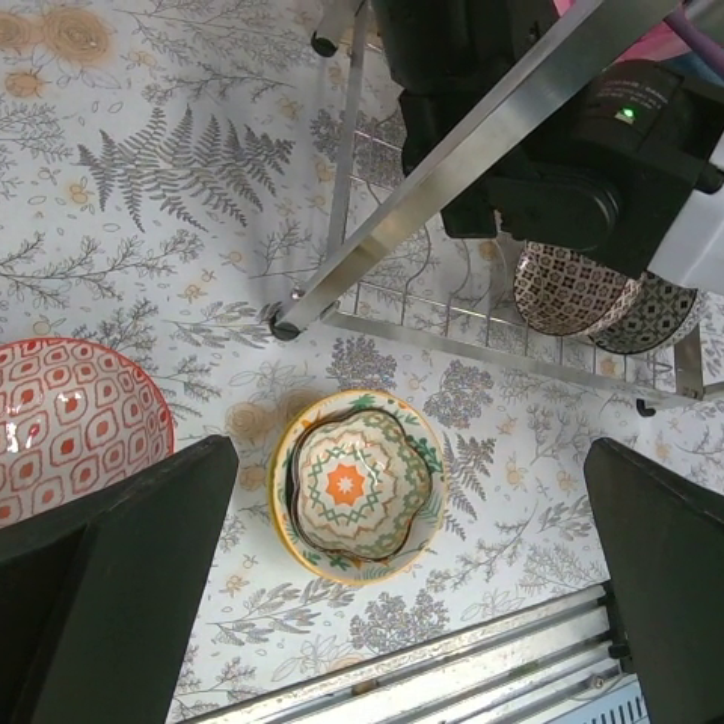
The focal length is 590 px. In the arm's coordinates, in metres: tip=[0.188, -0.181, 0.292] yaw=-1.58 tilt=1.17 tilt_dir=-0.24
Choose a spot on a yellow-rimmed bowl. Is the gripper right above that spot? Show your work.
Yellow-rimmed bowl: pixel (344, 569)
Going straight down, the gripper lands at: (211, 483)
Offset right in the picture ≈ 0.075 m
Offset up in the picture ≈ -0.053 m
Picture right, in the arm's axes = (cos(yaw), sin(yaw)) = (cos(-1.58), sin(-1.58)) = (-0.009, -1.000)
Picture up, in the arm's axes = (-sin(yaw), cos(yaw)) = (1.000, -0.009)
Move = offset right × picture right + offset up × picture up = 0.075 × (-0.009, -1.000) + (-0.053) × (1.000, -0.009) = (-0.054, -0.075) m
Target = tip + move = (0.188, -0.181) + (-0.054, -0.075) = (0.134, -0.256) m
Length of the move = √((-0.054)² + (-0.075)²) = 0.092 m
Lined up (within 0.02 m)? 0.092 ≥ 0.02, so no
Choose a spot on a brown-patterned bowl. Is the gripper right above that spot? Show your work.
Brown-patterned bowl: pixel (564, 293)
Going straight down, the gripper lands at: (211, 483)
Offset right in the picture ≈ 0.259 m
Offset up in the picture ≈ 0.160 m
Picture right, in the arm's axes = (cos(yaw), sin(yaw)) = (cos(-1.58), sin(-1.58)) = (-0.009, -1.000)
Picture up, in the arm's axes = (-sin(yaw), cos(yaw)) = (1.000, -0.009)
Move = offset right × picture right + offset up × picture up = 0.259 × (-0.009, -1.000) + 0.160 × (1.000, -0.009) = (0.158, -0.260) m
Target = tip + move = (0.188, -0.181) + (0.158, -0.260) = (0.346, -0.441) m
Length of the move = √(0.158² + (-0.260)²) = 0.304 m
Lined up (within 0.02 m)? 0.304 ≥ 0.02, so no
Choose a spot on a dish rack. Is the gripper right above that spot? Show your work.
Dish rack: pixel (394, 279)
Going straight down, the gripper lands at: (211, 483)
Offset right in the picture ≈ 0.135 m
Offset up in the picture ≈ 0.173 m
Picture right, in the arm's axes = (cos(yaw), sin(yaw)) = (cos(-1.58), sin(-1.58)) = (-0.009, -1.000)
Picture up, in the arm's axes = (-sin(yaw), cos(yaw)) = (1.000, -0.009)
Move = offset right × picture right + offset up × picture up = 0.135 × (-0.009, -1.000) + 0.173 × (1.000, -0.009) = (0.172, -0.137) m
Target = tip + move = (0.188, -0.181) + (0.172, -0.137) = (0.360, -0.318) m
Length of the move = √(0.172² + (-0.137)²) = 0.220 m
Lined up (within 0.02 m)? 0.220 ≥ 0.02, so no
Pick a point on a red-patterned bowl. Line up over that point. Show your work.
Red-patterned bowl: pixel (46, 421)
Going straight down, the gripper lands at: (211, 483)
Offset right in the picture ≈ -0.099 m
Offset up in the picture ≈ 0.033 m
Picture right, in the arm's axes = (cos(yaw), sin(yaw)) = (cos(-1.58), sin(-1.58)) = (-0.009, -1.000)
Picture up, in the arm's axes = (-sin(yaw), cos(yaw)) = (1.000, -0.009)
Move = offset right × picture right + offset up × picture up = -0.099 × (-0.009, -1.000) + 0.033 × (1.000, -0.009) = (0.034, 0.099) m
Target = tip + move = (0.188, -0.181) + (0.034, 0.099) = (0.222, -0.082) m
Length of the move = √(0.034² + 0.099²) = 0.105 m
Already lined up (within 0.02 m)? 0.105 ≥ 0.02, so no
